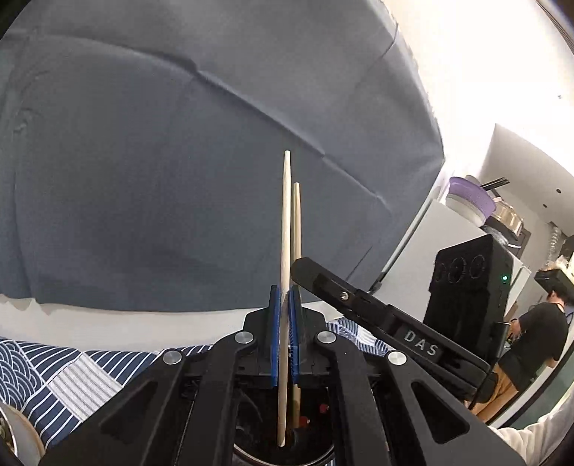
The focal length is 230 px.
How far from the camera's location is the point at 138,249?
225mm

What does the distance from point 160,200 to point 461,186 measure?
0.923m

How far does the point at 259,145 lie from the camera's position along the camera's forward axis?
24.8cm

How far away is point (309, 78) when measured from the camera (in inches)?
9.09

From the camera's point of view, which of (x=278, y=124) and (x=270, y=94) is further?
(x=278, y=124)

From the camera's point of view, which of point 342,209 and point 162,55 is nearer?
point 162,55

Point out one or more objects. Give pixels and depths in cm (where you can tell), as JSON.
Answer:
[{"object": "blue-and-white patterned cloth", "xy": [59, 373]}, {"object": "pale wooden chopstick", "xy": [285, 231]}, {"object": "grey-blue fabric backdrop", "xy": [171, 160], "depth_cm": 19.8}, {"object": "person", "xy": [537, 336]}]

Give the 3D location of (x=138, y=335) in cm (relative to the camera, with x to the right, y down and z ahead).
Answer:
(-20.8, 14.3, 24.8)

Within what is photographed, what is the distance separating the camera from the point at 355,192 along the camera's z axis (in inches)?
16.39

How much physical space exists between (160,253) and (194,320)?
15.1cm

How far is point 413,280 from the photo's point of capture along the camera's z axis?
0.775m

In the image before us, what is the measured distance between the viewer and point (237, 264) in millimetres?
337

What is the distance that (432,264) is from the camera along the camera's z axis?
73.4 cm

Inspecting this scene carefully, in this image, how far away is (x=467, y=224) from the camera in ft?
2.145

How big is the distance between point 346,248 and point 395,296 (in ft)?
1.516

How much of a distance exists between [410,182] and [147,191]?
1.981 ft

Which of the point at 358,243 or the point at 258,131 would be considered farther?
the point at 358,243

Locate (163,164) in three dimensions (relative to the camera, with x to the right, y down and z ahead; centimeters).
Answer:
(-12.1, -6.8, 19.5)
